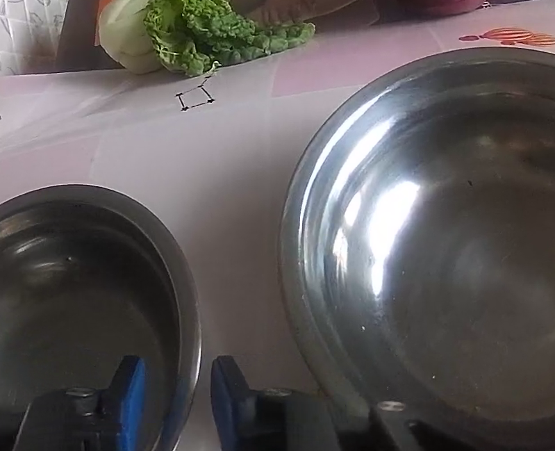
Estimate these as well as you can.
The greens seen at (189,11) or the spot at pixel (409,370): which one is farther away from the camera? the greens seen at (189,11)
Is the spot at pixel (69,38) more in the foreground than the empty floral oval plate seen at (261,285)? not in this picture
